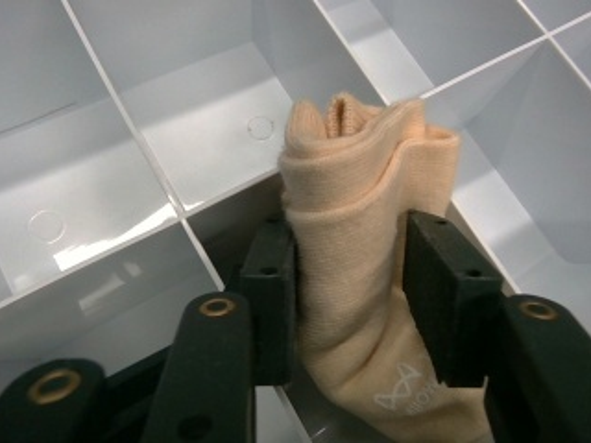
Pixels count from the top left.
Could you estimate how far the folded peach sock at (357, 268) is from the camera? That's 0.08 m.
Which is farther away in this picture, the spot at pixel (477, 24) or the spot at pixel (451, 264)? I'd go with the spot at pixel (477, 24).
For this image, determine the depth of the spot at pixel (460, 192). Maybe 0.16 m.
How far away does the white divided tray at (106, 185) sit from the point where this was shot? Somewhere near 0.15 m.
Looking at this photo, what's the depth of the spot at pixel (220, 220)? 0.11 m, roughly.
